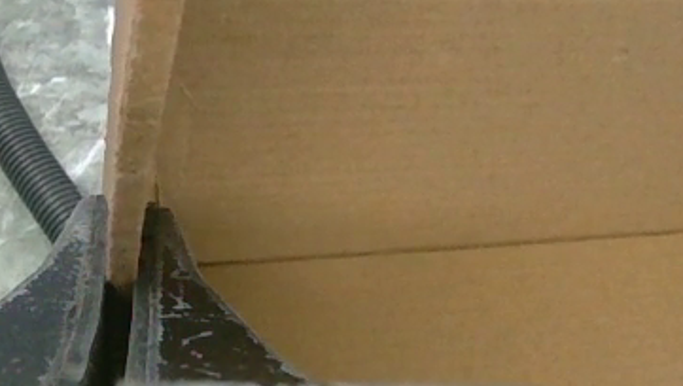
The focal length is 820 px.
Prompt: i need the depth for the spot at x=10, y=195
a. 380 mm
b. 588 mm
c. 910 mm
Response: a

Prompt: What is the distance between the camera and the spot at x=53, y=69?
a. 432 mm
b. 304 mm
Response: a

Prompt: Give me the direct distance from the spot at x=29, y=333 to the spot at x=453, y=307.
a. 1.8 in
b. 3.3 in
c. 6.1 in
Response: c

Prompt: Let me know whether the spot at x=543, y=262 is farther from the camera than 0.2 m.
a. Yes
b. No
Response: a

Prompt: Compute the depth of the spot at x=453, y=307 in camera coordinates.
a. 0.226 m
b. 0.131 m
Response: a

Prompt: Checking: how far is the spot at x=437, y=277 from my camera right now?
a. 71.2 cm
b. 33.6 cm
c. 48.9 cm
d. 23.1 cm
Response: d

